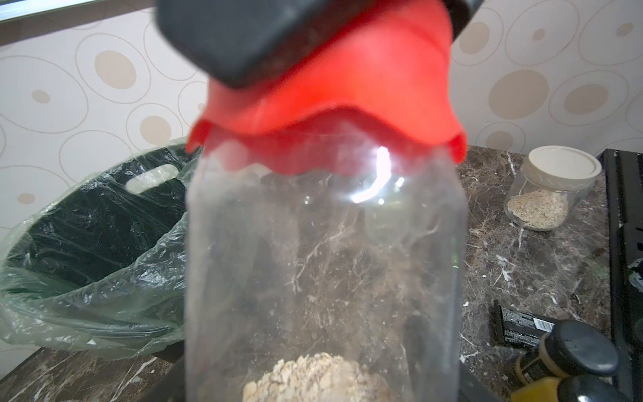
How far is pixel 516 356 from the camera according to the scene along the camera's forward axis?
28.1 centimetres

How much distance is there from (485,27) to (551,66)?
0.154 meters

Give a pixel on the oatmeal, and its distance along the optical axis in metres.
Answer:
(313, 375), 0.047 metres

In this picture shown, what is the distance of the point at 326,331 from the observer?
0.356ft

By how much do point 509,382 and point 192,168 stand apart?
1.546ft

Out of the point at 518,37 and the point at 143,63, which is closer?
the point at 143,63

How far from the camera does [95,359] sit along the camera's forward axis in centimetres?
37.8

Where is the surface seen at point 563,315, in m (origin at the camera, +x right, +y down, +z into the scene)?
(0.329, 0.144, 0.301)

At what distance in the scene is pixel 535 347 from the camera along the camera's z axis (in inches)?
9.51

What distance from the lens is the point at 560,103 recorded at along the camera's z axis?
486 millimetres

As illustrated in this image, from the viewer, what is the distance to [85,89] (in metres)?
0.390

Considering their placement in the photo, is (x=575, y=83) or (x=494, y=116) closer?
(x=575, y=83)

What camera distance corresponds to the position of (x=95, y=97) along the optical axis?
15.84 inches

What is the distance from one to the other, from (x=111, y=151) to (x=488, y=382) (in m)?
0.698

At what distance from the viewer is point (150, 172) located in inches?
11.86

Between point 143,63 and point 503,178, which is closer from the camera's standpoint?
point 143,63

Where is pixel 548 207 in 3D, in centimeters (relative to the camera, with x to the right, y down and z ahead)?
(36.0, 0.9, 35.2)

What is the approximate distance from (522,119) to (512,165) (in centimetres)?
13.0

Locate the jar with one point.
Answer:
(323, 260)
